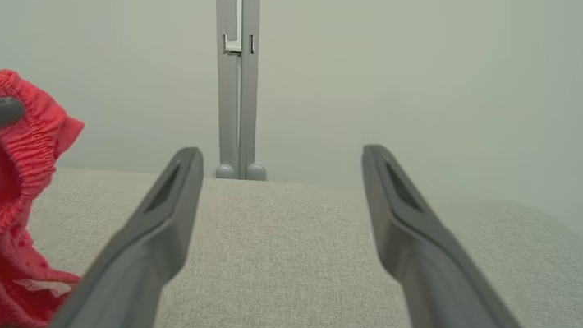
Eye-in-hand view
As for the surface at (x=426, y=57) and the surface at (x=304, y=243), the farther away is the surface at (x=426, y=57).
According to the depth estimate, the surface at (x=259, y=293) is 0.31 m from the camera.
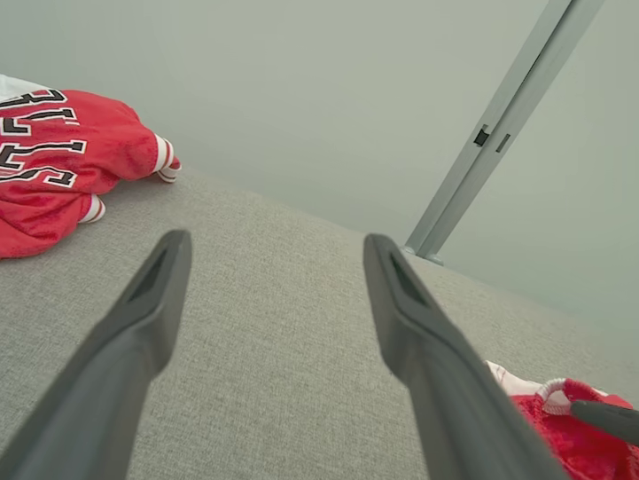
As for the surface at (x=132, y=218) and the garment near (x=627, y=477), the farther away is the surface at (x=132, y=218).
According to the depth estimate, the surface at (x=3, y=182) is 0.24 m from the camera.
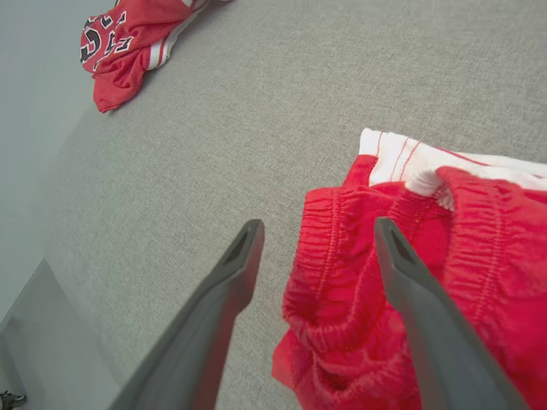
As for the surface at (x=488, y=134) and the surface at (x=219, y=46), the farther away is the surface at (x=219, y=46).
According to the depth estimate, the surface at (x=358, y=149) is 0.17 m from the camera.
